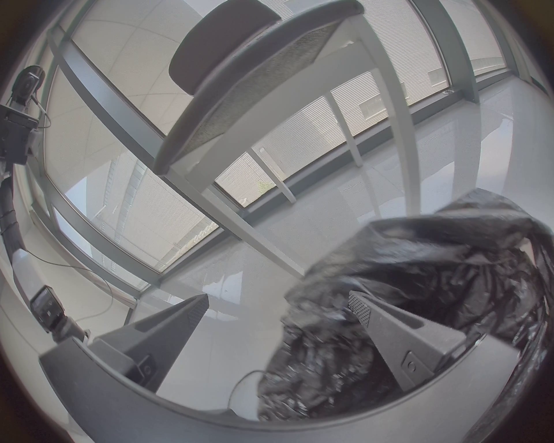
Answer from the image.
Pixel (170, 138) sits 15.2 cm from the camera.
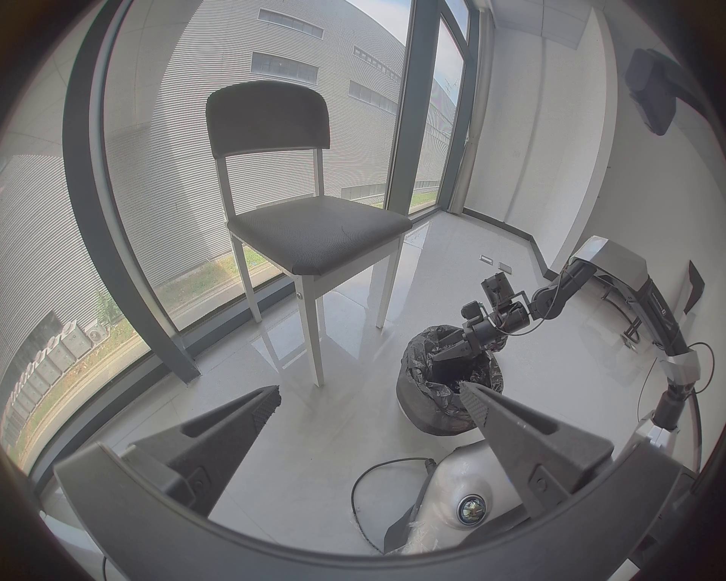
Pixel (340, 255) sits 33.9 cm from the camera.
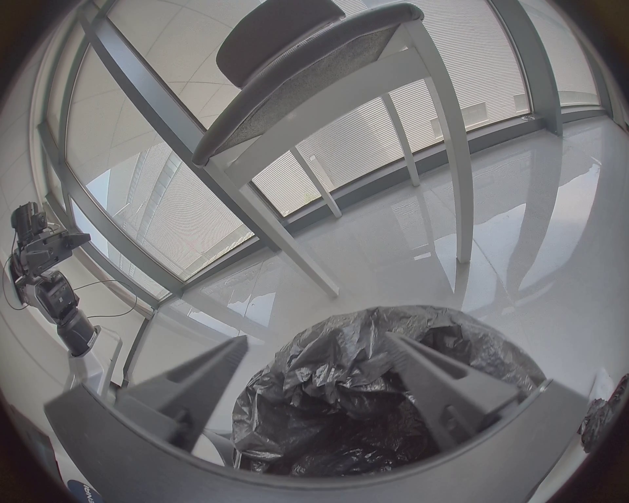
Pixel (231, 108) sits 15.2 cm from the camera.
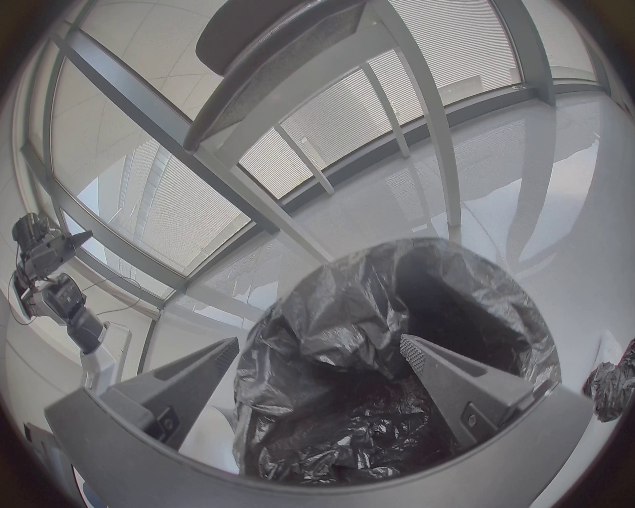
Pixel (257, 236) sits 90.8 cm from the camera.
